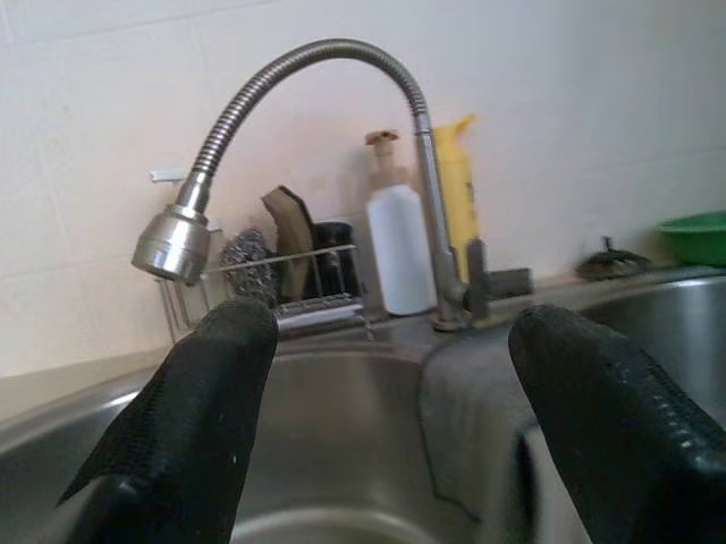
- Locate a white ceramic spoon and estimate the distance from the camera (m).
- Not in the image.
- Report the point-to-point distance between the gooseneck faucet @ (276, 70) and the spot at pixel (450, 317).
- 0.25 metres.
